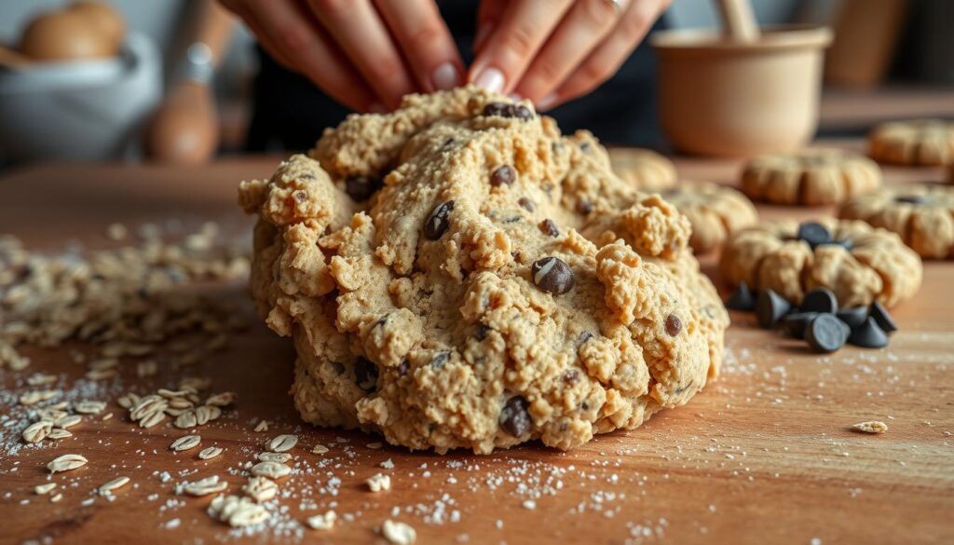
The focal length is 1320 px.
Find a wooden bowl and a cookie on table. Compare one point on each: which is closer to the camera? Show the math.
Wooden bowl: at (740, 88), depth ≈ 78.4 cm
Cookie on table: at (823, 261), depth ≈ 55.4 cm
Compare the depths: 55.4 < 78.4
Closer: cookie on table
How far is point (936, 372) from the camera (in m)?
0.49
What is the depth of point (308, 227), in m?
0.47
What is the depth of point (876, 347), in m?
0.51
